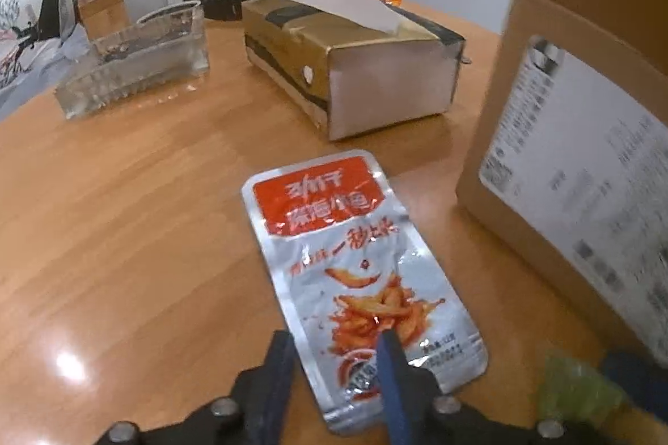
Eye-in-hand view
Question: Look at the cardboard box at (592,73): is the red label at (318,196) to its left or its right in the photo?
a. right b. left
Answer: b. left

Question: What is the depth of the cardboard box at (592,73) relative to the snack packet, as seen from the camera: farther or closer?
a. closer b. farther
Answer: a. closer

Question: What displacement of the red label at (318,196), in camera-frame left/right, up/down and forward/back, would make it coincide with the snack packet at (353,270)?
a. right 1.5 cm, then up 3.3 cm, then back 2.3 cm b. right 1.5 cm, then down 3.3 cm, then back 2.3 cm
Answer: b. right 1.5 cm, then down 3.3 cm, then back 2.3 cm

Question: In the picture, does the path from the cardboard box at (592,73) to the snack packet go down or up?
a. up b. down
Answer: b. down

